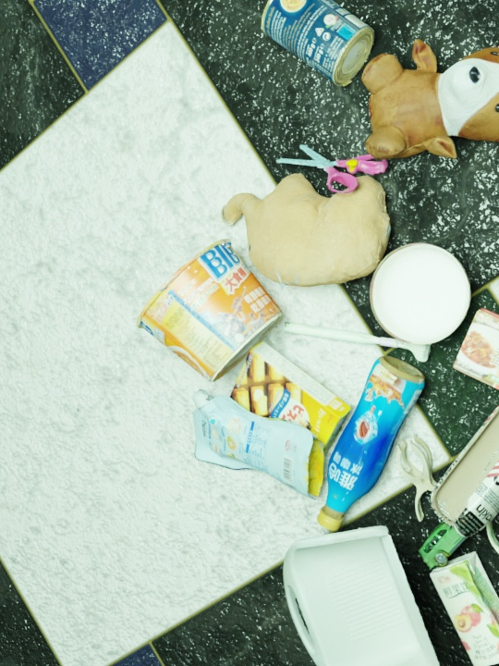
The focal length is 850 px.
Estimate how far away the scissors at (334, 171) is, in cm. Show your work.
Edges: (281, 158), (380, 174)
Real size across the line of sight ~ 11.6 cm
Size in pixels = sqrt((380 - 281)**2 + (174 - 158)**2) = 100 px
Distance = focal length * real size / size in pixels = 850 * 11.6 / 100 = 98.6 cm
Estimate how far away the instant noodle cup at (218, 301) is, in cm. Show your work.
Edges: (229, 241), (143, 329)
Real size across the line of sight ~ 14.7 cm
Size in pixels = sqrt((229 - 143)**2 + (329 - 241)**2) = 123 px
Distance = focal length * real size / size in pixels = 850 * 14.7 / 123 = 101.6 cm
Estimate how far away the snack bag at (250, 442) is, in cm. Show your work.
Edges: (193, 421), (324, 464)
Real size across the line of sight ~ 16.9 cm
Size in pixels = sqrt((324 - 193)**2 + (464 - 421)**2) = 138 px
Distance = focal length * real size / size in pixels = 850 * 16.9 / 138 = 104.1 cm
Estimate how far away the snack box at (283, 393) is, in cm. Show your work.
Edges: (242, 366), (338, 428)
Real size across the line of sight ~ 13.9 cm
Size in pixels = sqrt((338 - 242)**2 + (428 - 366)**2) = 114 px
Distance = focal length * real size / size in pixels = 850 * 13.9 / 114 = 103.6 cm
